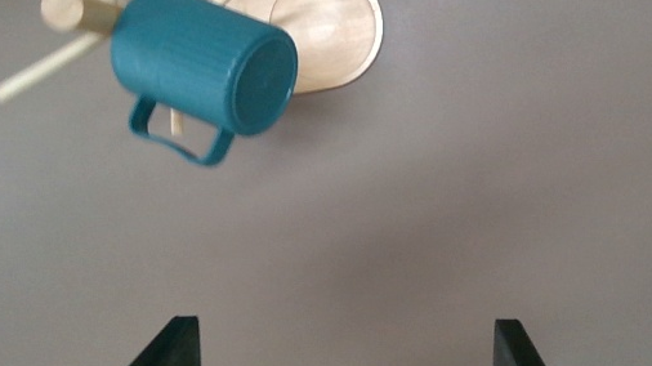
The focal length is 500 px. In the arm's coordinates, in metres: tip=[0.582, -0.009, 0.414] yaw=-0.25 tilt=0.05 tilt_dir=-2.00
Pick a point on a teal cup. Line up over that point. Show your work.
Teal cup: pixel (186, 53)
Spot straight below the gripper: (374, 145)
Error right in the image ≈ -0.110 m
Error up in the image ≈ 0.097 m
Image right, in the arm's axes = (cos(yaw), sin(yaw)) = (cos(-0.25), sin(-0.25)) = (0.969, -0.247)
Image up, in the arm's axes = (-sin(yaw), cos(yaw)) = (0.247, 0.969)
Move = error right * image right + error up * image up = -0.110 * (0.969, -0.247) + 0.097 * (0.247, 0.969) = (-0.083, 0.121) m
Goal = tip + move = (0.582, -0.009) + (-0.083, 0.121) = (0.499, 0.112) m
Length of the move = sqrt((-0.083)^2 + 0.121^2) = 0.147 m
Lined up before moving (within 0.02 m)? 0.147 >= 0.02, so no
